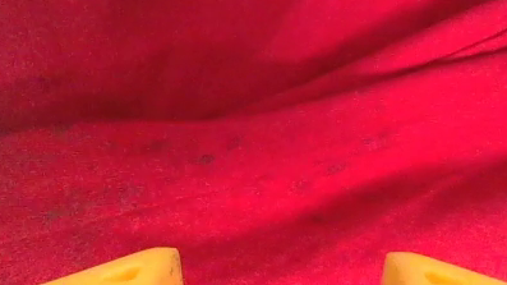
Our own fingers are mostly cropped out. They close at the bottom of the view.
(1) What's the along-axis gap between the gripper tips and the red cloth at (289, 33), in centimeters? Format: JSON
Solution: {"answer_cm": 9.8}
